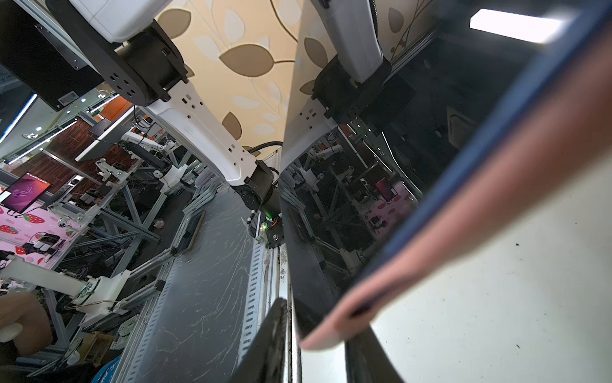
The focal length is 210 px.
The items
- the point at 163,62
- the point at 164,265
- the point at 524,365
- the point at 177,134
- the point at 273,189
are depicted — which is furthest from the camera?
the point at 164,265

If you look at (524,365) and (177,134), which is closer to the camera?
(524,365)

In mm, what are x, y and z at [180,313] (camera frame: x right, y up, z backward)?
(-345, -306, -551)

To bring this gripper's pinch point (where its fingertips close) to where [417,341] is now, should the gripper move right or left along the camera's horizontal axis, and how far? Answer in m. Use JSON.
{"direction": "right", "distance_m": 0.128}

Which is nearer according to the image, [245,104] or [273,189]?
[273,189]

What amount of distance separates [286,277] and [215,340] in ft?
0.619

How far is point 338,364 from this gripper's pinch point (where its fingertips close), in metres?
0.271

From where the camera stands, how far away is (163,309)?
605 millimetres

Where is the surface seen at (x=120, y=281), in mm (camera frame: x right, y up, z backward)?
(-733, -337, -811)

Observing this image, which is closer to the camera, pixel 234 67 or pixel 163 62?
pixel 163 62

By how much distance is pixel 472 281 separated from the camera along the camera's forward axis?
0.879 feet

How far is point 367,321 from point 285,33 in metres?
0.682

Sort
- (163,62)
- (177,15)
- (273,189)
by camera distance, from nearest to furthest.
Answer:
1. (163,62)
2. (273,189)
3. (177,15)

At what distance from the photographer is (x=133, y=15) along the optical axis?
229 millimetres

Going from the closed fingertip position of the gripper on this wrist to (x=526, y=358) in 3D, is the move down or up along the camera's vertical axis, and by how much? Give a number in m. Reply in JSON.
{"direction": "down", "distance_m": 0.109}

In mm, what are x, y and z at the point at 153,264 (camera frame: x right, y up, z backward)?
(-587, -265, -781)

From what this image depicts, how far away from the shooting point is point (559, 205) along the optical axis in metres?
0.264

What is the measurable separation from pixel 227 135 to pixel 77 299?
86.6cm

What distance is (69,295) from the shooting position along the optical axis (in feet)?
2.397

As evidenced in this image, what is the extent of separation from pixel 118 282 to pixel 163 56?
2.899 ft

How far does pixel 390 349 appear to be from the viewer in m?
0.273

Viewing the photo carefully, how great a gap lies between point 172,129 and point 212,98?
0.378 metres

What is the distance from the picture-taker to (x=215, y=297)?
514mm

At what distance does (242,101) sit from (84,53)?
1.470ft

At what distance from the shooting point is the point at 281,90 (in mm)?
681

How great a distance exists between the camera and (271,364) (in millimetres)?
65

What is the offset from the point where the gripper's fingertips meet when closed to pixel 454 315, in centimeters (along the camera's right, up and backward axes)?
(17.0, -9.5, -16.5)
